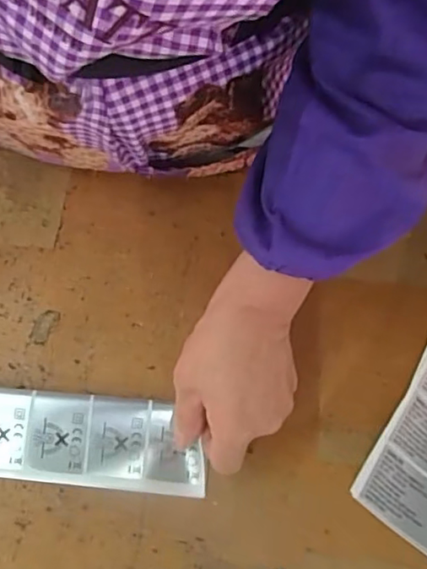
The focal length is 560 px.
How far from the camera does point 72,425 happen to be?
1.298 ft

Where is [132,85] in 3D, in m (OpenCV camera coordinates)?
(-0.048, -0.115, 0.318)

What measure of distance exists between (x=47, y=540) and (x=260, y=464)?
0.16m

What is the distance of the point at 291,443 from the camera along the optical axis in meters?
0.42

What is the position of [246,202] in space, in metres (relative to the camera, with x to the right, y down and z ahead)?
(0.019, -0.051, 0.350)

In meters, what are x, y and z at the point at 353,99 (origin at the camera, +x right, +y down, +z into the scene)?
(0.071, -0.097, 0.304)

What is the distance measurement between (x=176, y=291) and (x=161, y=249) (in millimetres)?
37

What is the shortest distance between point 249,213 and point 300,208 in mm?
32

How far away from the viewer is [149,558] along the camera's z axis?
38.4 centimetres

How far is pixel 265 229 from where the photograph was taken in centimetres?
33.3

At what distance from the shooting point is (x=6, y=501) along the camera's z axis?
38.3cm

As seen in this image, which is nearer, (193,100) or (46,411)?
(193,100)

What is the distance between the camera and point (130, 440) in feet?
1.32

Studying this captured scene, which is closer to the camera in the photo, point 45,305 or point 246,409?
point 246,409

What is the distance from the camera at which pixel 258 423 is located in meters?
0.36

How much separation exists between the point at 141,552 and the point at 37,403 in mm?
123

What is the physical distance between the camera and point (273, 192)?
0.34 meters

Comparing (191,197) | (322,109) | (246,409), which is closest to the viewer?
(322,109)

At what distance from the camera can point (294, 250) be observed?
32.5cm

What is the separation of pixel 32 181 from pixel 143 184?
9.2cm

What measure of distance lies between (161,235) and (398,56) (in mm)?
221

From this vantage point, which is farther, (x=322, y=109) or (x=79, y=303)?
(x=79, y=303)

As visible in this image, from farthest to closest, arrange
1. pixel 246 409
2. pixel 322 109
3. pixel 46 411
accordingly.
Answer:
pixel 46 411, pixel 246 409, pixel 322 109
